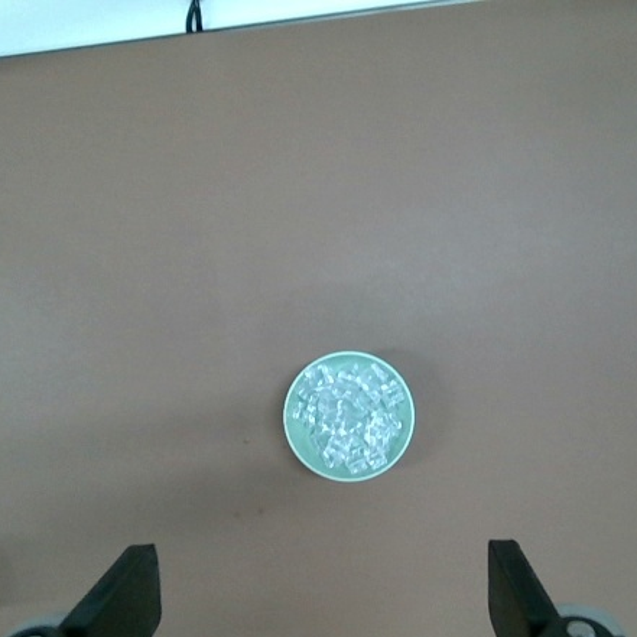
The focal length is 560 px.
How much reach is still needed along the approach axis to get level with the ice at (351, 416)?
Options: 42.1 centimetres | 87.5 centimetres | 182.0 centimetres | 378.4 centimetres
42.1 centimetres

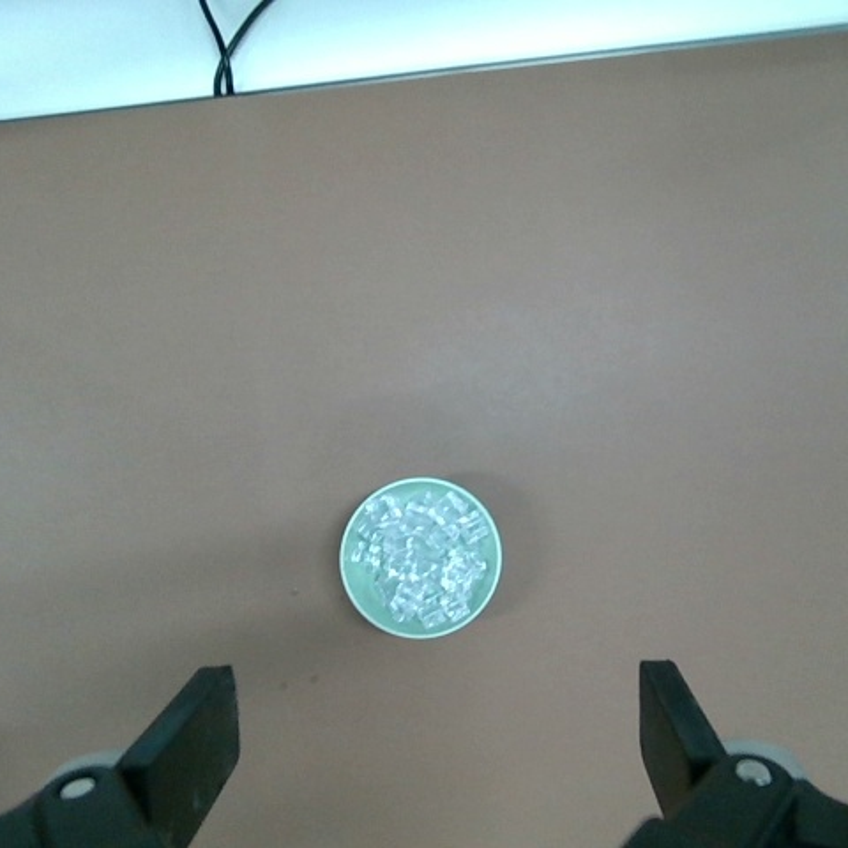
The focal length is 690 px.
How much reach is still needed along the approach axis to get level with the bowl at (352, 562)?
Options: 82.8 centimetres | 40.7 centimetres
40.7 centimetres

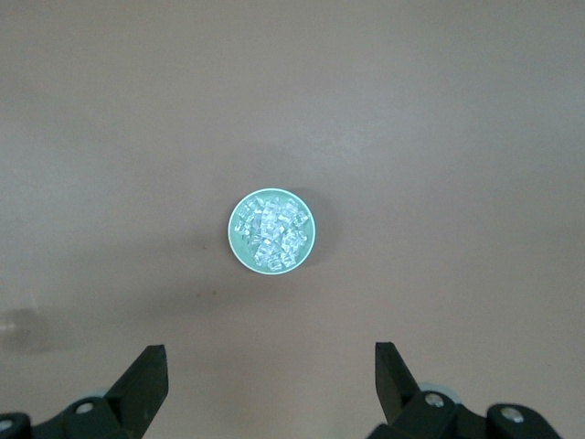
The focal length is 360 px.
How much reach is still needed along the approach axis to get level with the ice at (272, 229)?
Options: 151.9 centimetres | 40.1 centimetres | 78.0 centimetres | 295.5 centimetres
40.1 centimetres

